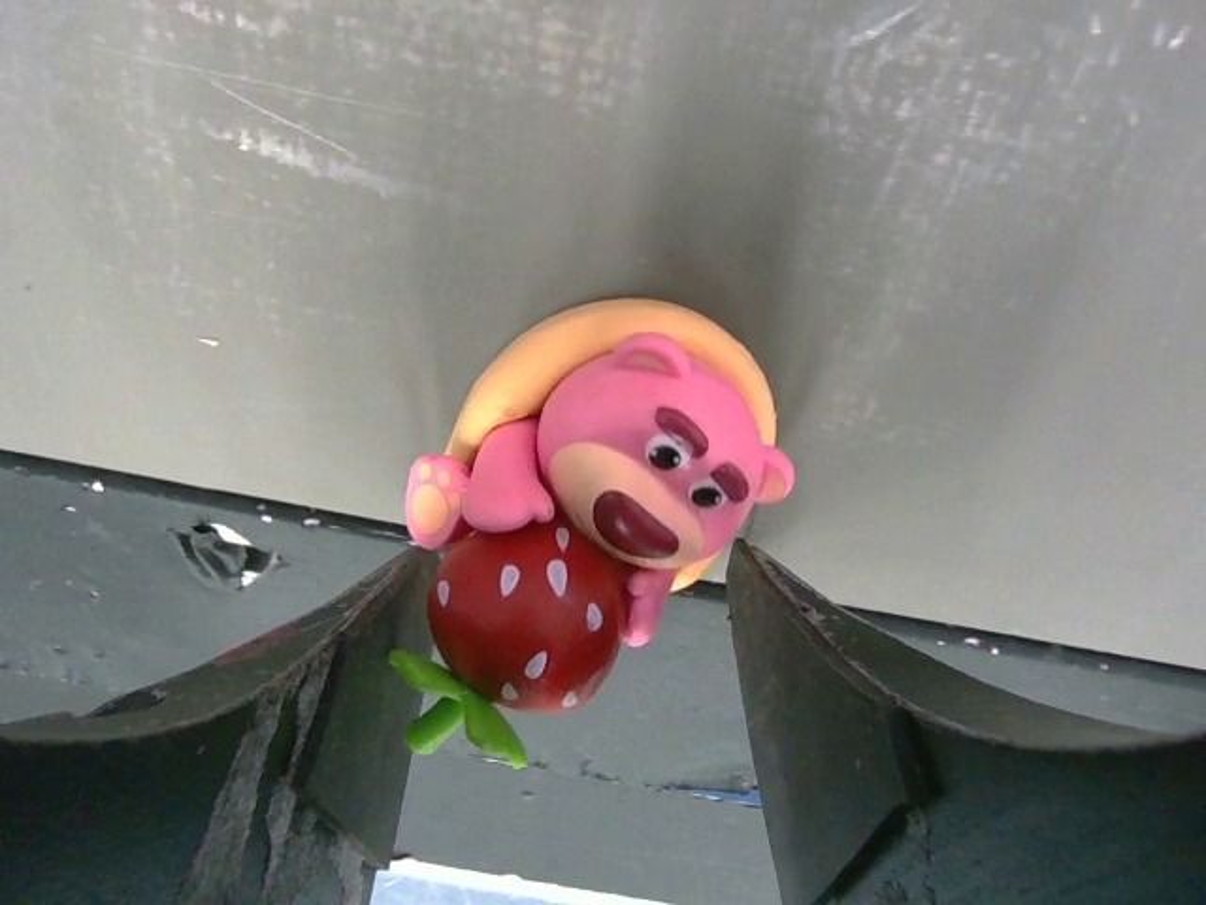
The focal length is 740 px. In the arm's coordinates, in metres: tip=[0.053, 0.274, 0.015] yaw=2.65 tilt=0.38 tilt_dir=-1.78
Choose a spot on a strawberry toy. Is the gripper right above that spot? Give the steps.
Strawberry toy: pixel (524, 604)
Where the gripper would land: (584, 558)
Offset right in the image ≈ -0.005 m
Offset up in the image ≈ 0.016 m (measured parallel to the ground, though from here the point appears below the landing spot)
Image right, in the arm's axes = (cos(yaw), sin(yaw)) = (cos(2.65), sin(2.65)) = (-0.882, 0.472)
Image up, in the arm's axes = (-sin(yaw), cos(yaw)) = (-0.472, -0.882)
Move = offset right * image right + offset up * image up = -0.005 * (-0.882, 0.472) + 0.016 * (-0.472, -0.882) = (-0.003, -0.016) m
Target = tip + move = (0.053, 0.274) + (-0.003, -0.016) = (0.050, 0.258) m
Distance to move = sqrt((-0.003)^2 + (-0.016)^2) = 0.016 m
Lined up (within 0.02 m)? 0.016 < 0.02, so yes
